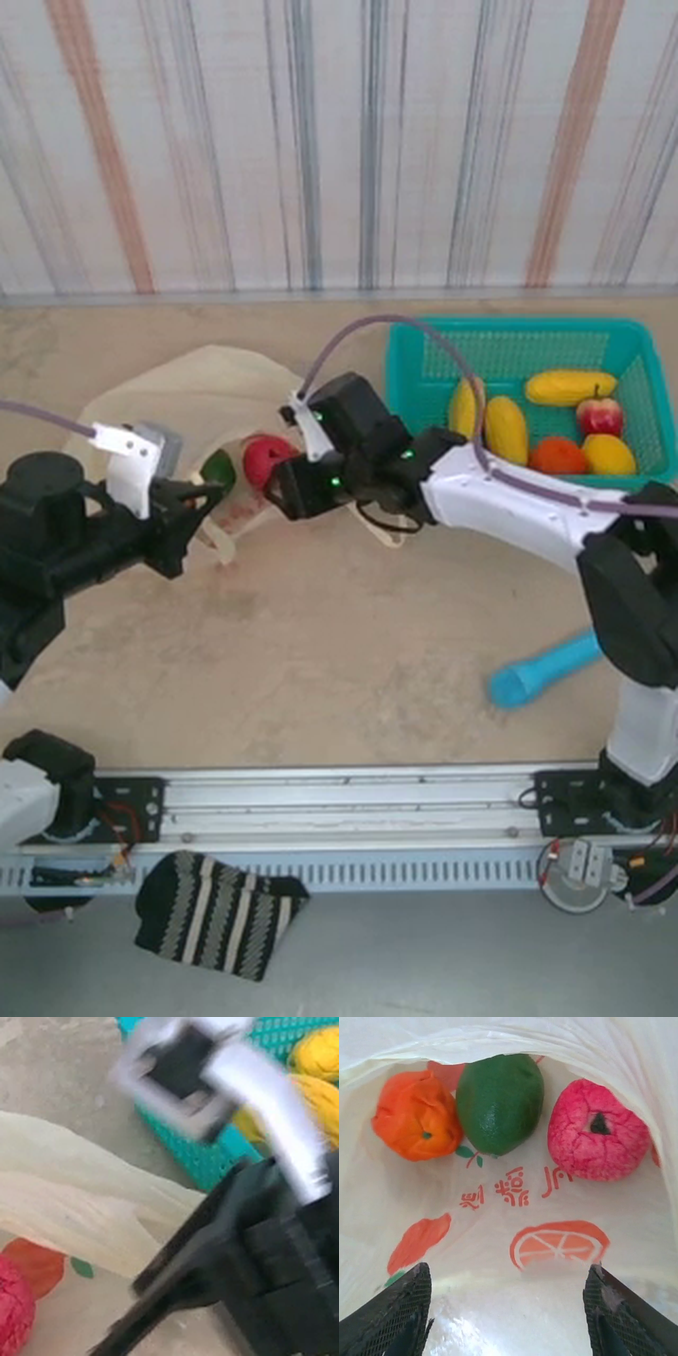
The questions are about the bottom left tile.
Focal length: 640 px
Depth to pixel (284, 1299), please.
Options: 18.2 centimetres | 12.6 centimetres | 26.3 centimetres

18.2 centimetres

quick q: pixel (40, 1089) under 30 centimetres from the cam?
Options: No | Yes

No

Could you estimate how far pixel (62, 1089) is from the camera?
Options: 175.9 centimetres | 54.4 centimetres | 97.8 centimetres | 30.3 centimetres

54.4 centimetres

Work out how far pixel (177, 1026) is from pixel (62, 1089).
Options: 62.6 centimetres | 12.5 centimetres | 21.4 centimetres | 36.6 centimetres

36.6 centimetres

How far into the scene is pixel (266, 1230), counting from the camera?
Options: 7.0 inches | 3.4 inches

7.0 inches

